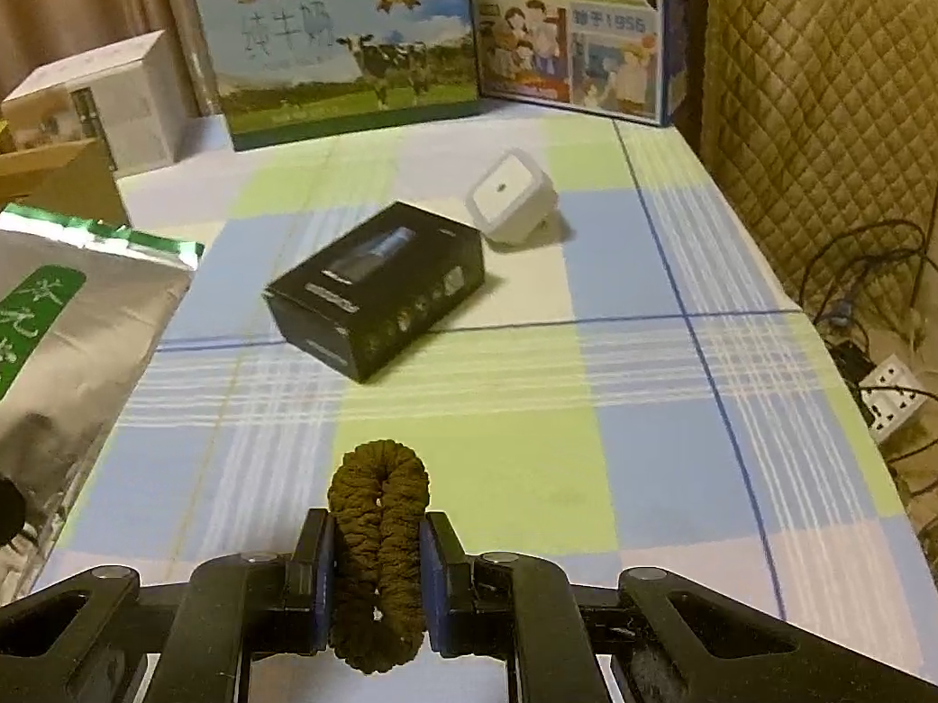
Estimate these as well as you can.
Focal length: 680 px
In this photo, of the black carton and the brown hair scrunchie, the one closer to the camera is the brown hair scrunchie.
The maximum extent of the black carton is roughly one hundred thirty-six millimetres.
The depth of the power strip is six hundred five millimetres.
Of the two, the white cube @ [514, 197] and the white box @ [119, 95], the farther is the white box.
